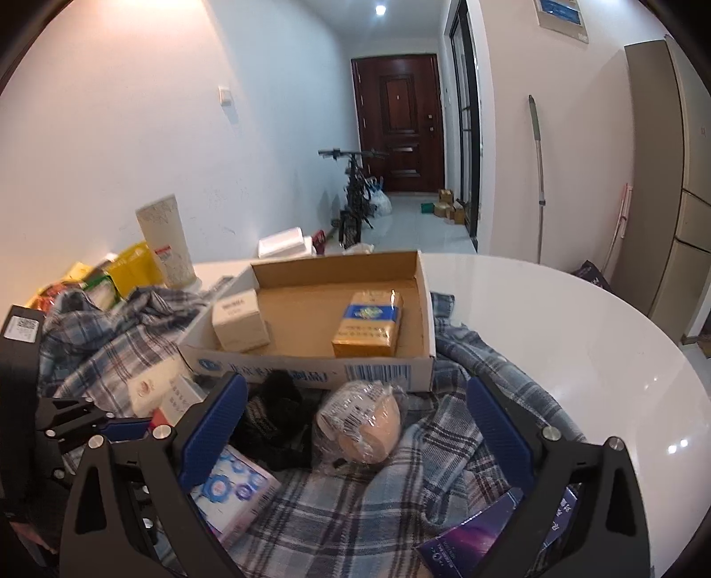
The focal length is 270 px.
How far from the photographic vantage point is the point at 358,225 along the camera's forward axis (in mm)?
1951

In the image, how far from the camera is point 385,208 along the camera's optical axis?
2879 mm

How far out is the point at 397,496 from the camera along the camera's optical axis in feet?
0.445

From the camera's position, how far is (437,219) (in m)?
2.834

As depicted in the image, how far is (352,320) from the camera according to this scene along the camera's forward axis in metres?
0.263

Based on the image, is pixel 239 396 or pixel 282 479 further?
pixel 282 479

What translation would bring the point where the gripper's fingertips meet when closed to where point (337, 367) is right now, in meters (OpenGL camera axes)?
(-0.013, -0.015, -0.068)

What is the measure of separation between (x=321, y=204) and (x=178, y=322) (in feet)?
7.234

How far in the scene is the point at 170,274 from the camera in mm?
418

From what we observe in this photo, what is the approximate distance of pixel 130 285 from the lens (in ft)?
1.301

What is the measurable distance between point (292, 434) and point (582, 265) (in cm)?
172.6

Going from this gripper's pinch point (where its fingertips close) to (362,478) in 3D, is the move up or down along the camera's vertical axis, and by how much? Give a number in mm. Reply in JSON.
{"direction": "down", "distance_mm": 89}

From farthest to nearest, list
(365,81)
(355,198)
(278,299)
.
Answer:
1. (365,81)
2. (355,198)
3. (278,299)

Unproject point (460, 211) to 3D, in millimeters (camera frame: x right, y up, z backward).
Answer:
(1103, 890, -2602)

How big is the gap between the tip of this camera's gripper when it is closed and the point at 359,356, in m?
0.108

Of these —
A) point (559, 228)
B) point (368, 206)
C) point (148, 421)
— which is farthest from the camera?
point (368, 206)

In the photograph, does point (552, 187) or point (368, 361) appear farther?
point (552, 187)

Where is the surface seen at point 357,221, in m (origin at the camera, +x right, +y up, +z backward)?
(0.020, 0.549, -1.935)

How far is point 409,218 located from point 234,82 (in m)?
2.339

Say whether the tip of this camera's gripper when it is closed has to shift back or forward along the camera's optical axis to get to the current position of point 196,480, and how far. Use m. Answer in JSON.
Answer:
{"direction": "back", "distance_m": 0.071}

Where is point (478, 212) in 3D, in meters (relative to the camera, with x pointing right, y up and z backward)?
(1.130, 0.767, -2.217)

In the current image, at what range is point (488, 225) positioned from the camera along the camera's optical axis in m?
1.357

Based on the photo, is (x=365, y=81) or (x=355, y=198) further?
(x=365, y=81)

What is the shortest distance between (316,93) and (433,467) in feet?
8.834

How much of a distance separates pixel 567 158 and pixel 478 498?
1.541m

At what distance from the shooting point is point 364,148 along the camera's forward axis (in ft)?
11.768

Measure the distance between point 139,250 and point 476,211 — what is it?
2479 millimetres
